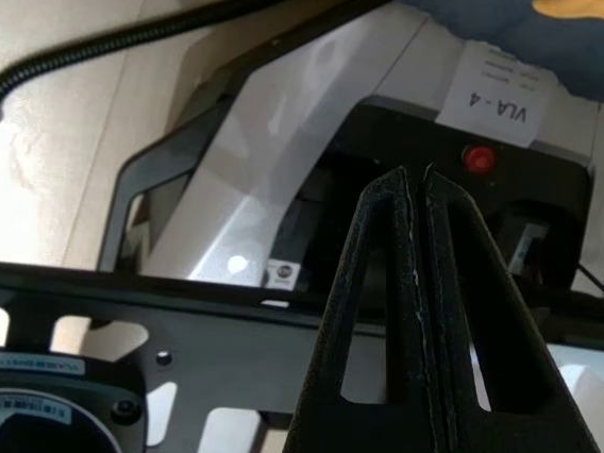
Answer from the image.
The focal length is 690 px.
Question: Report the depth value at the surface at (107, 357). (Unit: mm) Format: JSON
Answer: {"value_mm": 291}

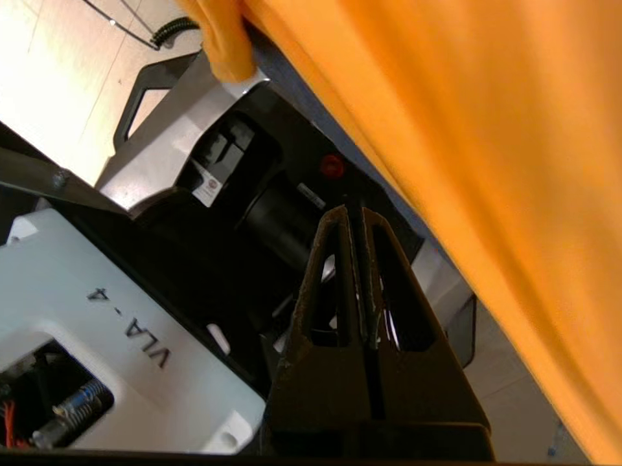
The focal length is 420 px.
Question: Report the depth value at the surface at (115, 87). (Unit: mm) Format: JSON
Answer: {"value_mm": 964}

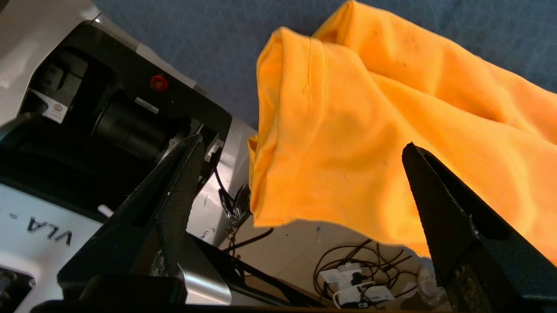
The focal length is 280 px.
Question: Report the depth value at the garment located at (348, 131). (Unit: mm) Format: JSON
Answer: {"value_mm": 140}

